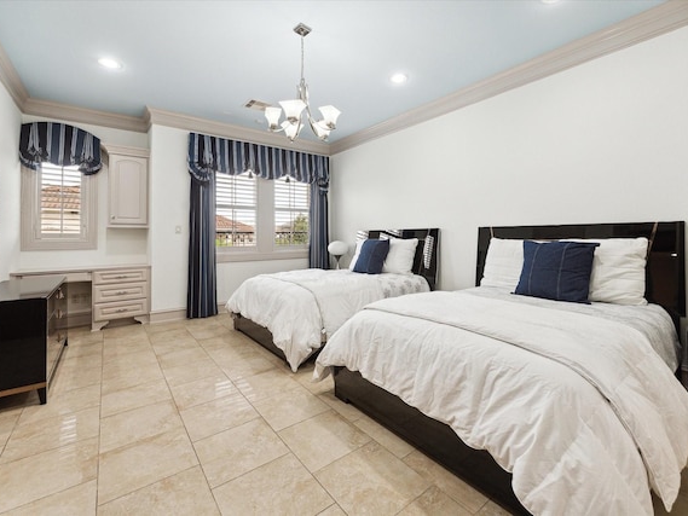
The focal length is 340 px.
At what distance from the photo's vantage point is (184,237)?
180 inches

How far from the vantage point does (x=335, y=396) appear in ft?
7.90

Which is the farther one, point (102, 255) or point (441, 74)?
point (102, 255)

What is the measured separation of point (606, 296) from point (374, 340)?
69.8 inches

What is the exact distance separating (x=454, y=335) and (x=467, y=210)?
2.45 metres

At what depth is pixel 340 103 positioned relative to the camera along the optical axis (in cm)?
399

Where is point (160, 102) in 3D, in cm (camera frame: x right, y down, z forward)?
(-217, -184, 401)

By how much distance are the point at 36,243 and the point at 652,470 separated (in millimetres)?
5603

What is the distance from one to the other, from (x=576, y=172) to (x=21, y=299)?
432 centimetres

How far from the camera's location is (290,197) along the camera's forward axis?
561 cm

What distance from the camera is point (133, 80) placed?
347 cm

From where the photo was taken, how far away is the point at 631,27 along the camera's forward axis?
98.0 inches

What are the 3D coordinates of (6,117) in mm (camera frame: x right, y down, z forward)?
(-3340, -1388, 3389)

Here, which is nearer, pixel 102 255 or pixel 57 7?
pixel 57 7

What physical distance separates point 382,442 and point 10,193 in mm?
4421

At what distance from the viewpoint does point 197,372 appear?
2.86 meters

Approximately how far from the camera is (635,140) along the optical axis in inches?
101

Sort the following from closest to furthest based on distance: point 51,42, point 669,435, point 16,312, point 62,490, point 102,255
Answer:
point 669,435, point 62,490, point 16,312, point 51,42, point 102,255

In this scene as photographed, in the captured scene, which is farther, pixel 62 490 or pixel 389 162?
pixel 389 162

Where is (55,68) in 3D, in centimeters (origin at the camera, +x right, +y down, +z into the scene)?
(-274, -180, 323)

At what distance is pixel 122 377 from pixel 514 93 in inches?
172

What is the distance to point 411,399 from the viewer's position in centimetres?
169

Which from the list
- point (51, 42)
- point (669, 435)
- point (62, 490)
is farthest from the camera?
point (51, 42)
